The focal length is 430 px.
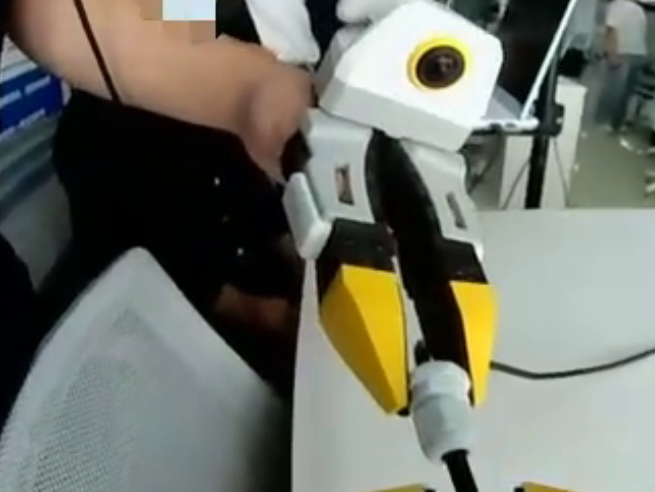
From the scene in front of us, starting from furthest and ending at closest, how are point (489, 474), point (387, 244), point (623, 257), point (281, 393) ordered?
point (623, 257)
point (281, 393)
point (489, 474)
point (387, 244)

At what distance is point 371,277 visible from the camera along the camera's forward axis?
0.474 ft

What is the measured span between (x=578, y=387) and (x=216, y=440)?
33.9cm

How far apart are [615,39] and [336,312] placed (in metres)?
4.113

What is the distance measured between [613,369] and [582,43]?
4.828 meters

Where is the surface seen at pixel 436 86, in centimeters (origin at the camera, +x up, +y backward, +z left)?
(7.0, -17.5, -4.4)

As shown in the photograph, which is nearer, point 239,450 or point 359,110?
point 359,110

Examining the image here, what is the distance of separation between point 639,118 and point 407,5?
14.147 feet

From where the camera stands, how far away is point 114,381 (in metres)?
0.296

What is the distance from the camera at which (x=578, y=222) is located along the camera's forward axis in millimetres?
591

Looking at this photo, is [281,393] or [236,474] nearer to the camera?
[236,474]

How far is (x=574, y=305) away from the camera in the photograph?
43.1 cm

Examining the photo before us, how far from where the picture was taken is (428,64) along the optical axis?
0.169 m

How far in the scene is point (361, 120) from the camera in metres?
0.191

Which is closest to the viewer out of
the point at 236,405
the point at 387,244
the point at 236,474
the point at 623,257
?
the point at 387,244

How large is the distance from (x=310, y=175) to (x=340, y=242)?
0.115 feet

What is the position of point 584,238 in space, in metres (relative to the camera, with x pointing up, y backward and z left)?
(0.015, -0.551, -0.373)

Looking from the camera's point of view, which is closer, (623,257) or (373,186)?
(373,186)

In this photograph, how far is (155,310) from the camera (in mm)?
356

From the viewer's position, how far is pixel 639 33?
2.725 meters

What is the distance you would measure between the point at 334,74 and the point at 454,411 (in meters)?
0.141

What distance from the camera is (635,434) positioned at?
0.275 metres

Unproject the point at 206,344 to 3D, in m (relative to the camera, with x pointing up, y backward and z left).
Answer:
(-0.090, -0.397, 0.120)
